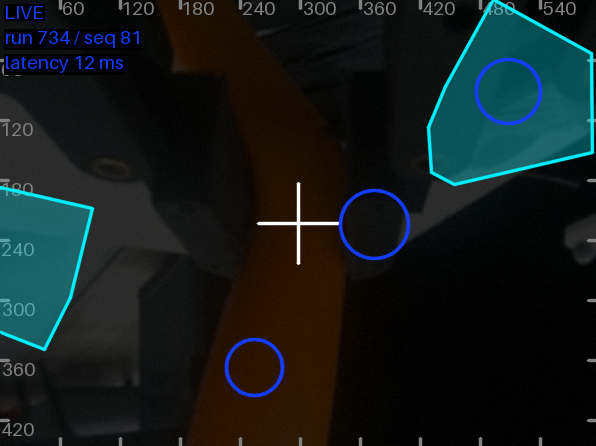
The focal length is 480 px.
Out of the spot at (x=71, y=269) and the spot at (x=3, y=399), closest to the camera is the spot at (x=71, y=269).
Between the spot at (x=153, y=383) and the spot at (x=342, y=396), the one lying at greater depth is the spot at (x=153, y=383).
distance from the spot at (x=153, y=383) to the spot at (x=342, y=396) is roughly 2.7 ft
